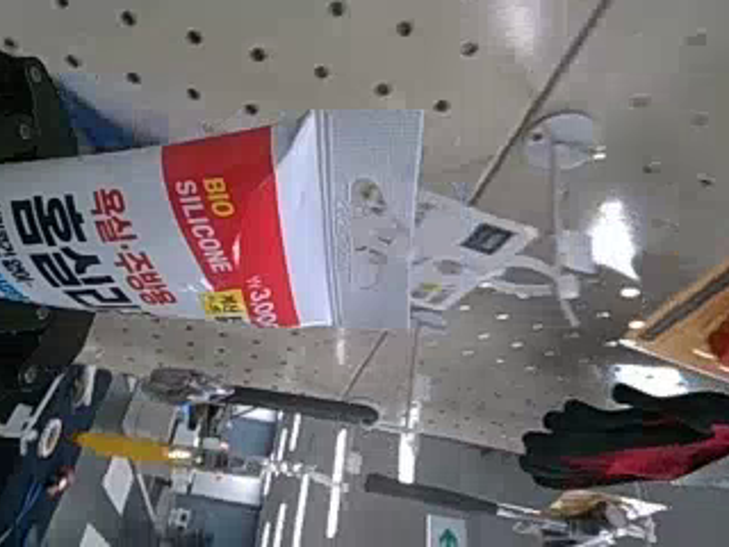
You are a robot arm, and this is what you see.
Give me the depth of the surface at <454, 352>. Measure in mm. -> ~413 millimetres.
Give me the depth of the surface at <513, 213>. Measure in mm. -> ~286 millimetres.
Give me the depth of the surface at <629, 190>. Measure in mm. -> ~267 millimetres.
Give me the depth of the surface at <623, 28>. Measure in mm. -> ~203 millimetres.
Give me the depth of the surface at <165, 133>. Measure in mm. -> ~254 millimetres.
Give me the depth of the surface at <242, 397>. Measure in mm. -> ~303 millimetres.
dist the surface at <454, 352> to the surface at <242, 397> in mm? -> ~186 millimetres.
What is the depth value of the surface at <358, 365> in mm? -> ~447 millimetres.
